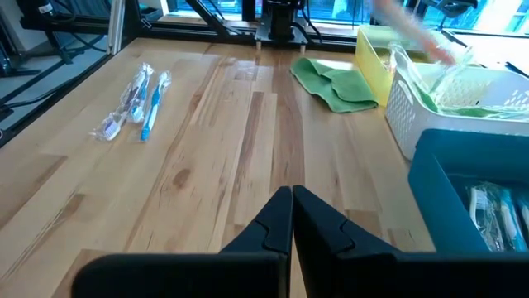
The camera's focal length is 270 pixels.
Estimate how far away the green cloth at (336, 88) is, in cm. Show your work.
Actual size ≈ 15.2 cm
Edge pixels: (297, 78), (375, 98)
Size in the image = sqrt((375 - 297)^2 + (98 - 78)^2) = 81 px
Depth = focal length * actual size / size in the image = 270 * 15.2 / 81 = 50.7 cm
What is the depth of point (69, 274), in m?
0.238
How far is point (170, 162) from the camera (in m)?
0.349
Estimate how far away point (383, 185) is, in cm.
33.8
